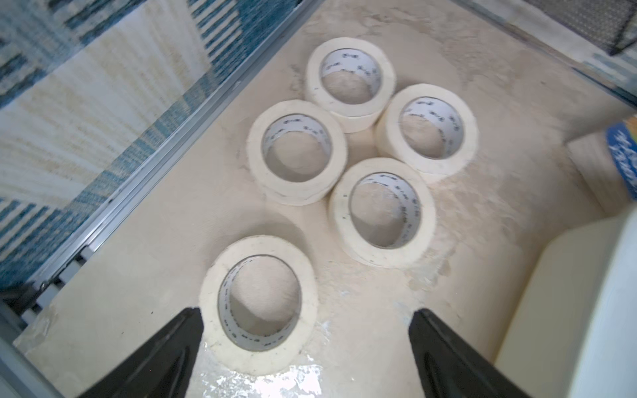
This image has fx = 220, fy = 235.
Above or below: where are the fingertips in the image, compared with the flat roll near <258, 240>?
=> below
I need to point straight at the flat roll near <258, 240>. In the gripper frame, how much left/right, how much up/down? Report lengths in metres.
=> left: 0.052 metres, down: 0.053 metres
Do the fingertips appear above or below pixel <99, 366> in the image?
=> above
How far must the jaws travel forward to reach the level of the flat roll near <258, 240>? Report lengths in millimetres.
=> around 119 millimetres
